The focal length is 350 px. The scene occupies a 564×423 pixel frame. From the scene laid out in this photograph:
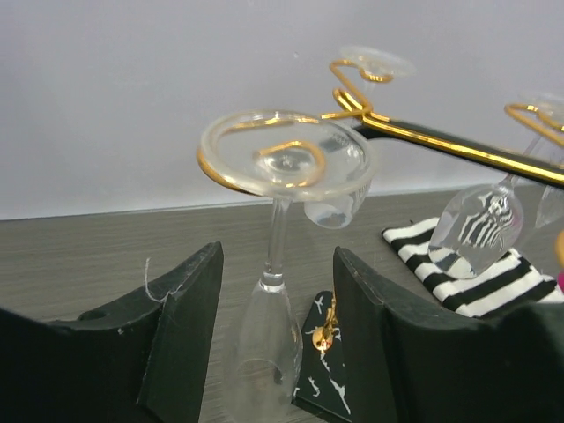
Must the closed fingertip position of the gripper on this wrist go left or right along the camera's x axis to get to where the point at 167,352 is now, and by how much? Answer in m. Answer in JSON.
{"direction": "left", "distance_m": 0.024}

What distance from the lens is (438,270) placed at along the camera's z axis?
0.49 metres

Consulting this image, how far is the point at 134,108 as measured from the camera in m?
0.44

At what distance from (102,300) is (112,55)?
28.5 cm

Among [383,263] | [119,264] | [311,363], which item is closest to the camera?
[311,363]

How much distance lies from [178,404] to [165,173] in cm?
46.7

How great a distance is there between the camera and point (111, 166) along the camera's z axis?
19.06 inches

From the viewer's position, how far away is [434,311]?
0.08 m

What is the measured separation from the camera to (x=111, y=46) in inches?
15.34

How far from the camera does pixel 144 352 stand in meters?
0.06

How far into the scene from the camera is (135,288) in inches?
16.41

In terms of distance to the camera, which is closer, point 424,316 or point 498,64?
point 424,316

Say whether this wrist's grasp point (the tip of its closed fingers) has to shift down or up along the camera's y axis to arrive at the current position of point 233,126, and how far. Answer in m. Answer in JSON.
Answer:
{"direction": "up", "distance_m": 0.056}

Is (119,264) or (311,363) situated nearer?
(311,363)

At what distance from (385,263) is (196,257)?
1.418ft

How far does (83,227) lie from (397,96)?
20.12 inches

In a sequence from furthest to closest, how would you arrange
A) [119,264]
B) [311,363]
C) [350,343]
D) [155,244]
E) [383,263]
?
[383,263], [155,244], [119,264], [311,363], [350,343]

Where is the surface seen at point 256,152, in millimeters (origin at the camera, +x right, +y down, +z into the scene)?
(-10, -25, 141)

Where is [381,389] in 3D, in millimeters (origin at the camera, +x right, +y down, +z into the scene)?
(23, 41, 79)

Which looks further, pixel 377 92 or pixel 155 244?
pixel 377 92

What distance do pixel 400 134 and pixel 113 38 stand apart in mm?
348

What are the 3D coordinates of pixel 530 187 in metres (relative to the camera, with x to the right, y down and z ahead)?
(0.555, -0.057, 0.763)

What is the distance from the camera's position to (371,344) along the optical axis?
0.09m

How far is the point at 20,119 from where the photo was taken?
41.2 cm

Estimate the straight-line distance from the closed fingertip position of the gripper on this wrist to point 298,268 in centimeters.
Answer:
33.6

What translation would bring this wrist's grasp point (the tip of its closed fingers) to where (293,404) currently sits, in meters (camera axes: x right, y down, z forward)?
(0.014, 0.173, 0.190)

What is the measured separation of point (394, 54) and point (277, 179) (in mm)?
463
